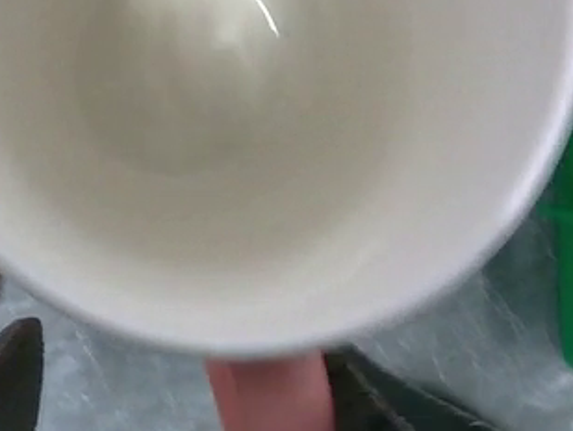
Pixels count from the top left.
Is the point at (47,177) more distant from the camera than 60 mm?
yes
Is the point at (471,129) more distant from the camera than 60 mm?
yes
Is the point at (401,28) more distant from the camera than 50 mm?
yes
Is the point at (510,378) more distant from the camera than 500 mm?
no
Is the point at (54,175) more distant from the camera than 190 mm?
no
